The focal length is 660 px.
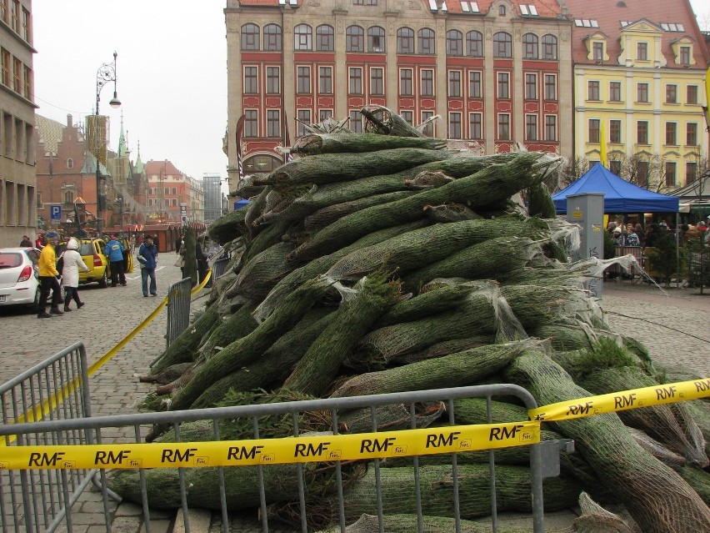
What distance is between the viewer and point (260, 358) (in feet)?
17.2

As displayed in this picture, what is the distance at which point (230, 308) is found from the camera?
698 centimetres

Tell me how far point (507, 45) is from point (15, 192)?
38813 millimetres

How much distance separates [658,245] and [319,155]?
14.6 m

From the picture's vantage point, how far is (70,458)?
9.02ft

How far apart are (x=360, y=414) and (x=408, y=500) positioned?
642 mm

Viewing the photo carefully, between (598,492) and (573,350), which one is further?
(573,350)

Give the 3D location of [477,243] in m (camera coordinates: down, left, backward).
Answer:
(-0.20, -1.07, -5.74)

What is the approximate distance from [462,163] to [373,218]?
124 cm

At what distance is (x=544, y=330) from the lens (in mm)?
5301

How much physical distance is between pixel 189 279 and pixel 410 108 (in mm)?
45352

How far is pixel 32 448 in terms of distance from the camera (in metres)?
2.76

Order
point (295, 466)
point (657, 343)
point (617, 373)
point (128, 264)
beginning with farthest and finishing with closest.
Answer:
point (128, 264) > point (657, 343) > point (617, 373) > point (295, 466)

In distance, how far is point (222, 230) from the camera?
29.2 feet

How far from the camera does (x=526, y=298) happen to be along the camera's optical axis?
5.25 meters

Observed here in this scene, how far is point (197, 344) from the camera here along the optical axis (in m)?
7.63

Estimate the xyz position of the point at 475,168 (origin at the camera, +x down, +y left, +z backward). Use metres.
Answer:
(-0.98, -1.22, -6.66)

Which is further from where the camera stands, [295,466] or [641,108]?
[641,108]

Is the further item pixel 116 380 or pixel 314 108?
pixel 314 108

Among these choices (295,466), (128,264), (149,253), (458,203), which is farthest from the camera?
(128,264)

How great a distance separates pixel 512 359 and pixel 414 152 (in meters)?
3.26

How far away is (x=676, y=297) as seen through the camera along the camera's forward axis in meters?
15.8

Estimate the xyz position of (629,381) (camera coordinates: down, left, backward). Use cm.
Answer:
(75, -179, -431)
